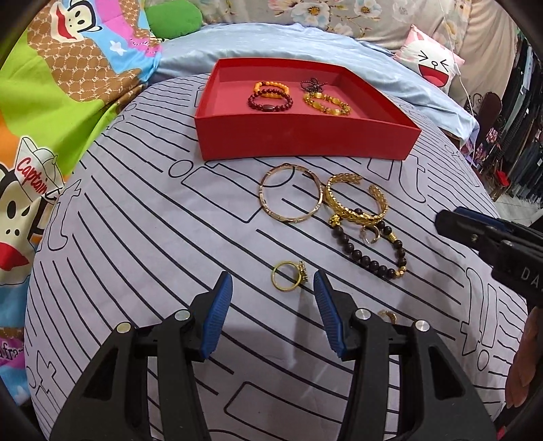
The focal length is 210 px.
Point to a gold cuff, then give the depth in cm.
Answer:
(356, 204), 17.9 cm

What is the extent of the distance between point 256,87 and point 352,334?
0.353m

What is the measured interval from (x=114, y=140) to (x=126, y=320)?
23.7 centimetres

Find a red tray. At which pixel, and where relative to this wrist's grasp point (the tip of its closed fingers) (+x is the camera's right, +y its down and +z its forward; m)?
(305,144), offset (0.033, -0.108, 0.059)

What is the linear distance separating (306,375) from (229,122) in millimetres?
195

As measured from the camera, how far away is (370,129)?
17.7cm

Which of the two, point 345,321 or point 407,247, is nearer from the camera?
point 345,321

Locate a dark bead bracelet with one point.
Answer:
[367, 261]

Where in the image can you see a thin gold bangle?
(290,193)

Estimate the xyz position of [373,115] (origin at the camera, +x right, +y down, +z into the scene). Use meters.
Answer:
(0.156, -0.160, 0.262)

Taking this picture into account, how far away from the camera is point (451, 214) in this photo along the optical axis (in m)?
0.104

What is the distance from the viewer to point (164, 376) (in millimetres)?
44

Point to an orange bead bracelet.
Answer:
(272,88)

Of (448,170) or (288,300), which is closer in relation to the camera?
(288,300)

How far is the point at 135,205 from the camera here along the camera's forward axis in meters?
0.160

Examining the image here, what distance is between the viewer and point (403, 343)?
0.060 metres

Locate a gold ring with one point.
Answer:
(288, 276)

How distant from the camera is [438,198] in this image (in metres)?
0.195

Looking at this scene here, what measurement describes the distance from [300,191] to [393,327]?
0.443 feet

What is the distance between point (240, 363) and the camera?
105 mm

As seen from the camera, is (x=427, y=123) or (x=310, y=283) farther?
(x=427, y=123)

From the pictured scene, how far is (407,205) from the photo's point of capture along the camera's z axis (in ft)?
0.602

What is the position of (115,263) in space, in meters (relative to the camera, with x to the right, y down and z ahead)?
(-0.124, 0.034, 0.130)
